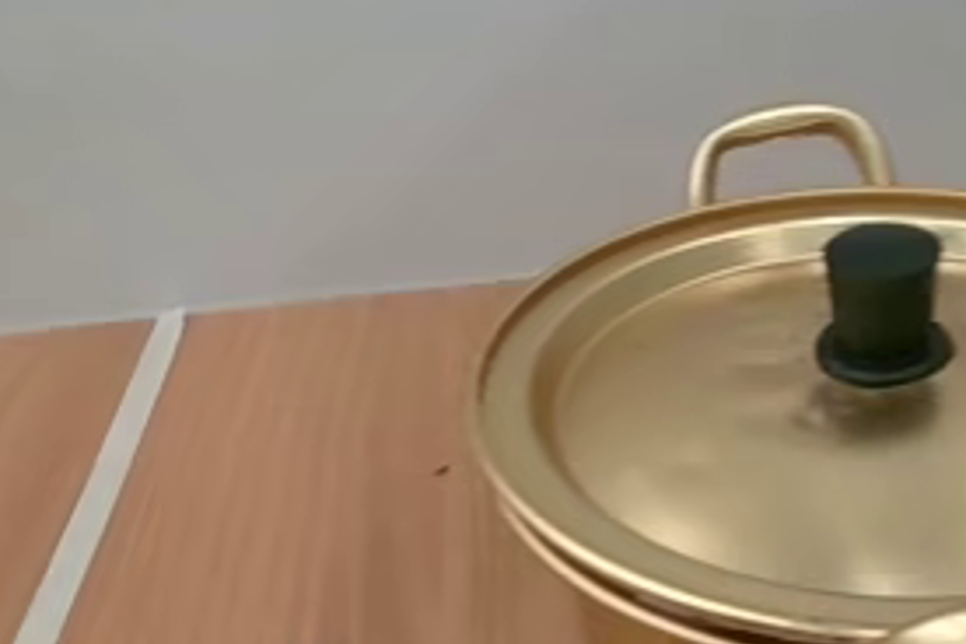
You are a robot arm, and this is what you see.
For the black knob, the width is 0.8 inches.
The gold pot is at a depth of 9.5 inches.
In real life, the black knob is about 1.3 inches long.
